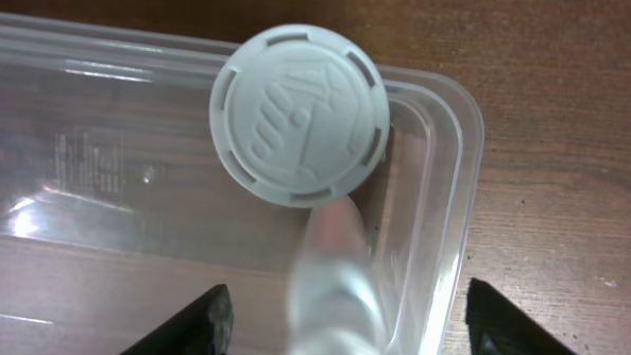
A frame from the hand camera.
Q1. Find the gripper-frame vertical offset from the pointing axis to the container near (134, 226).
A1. Shift 5.0cm down.

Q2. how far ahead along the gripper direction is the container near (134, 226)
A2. 11.5cm more.

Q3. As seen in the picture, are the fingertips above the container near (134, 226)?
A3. No.

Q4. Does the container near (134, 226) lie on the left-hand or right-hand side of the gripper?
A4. Left, I think.

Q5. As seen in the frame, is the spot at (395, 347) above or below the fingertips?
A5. The spot at (395, 347) appears below the fingertips in the frame.

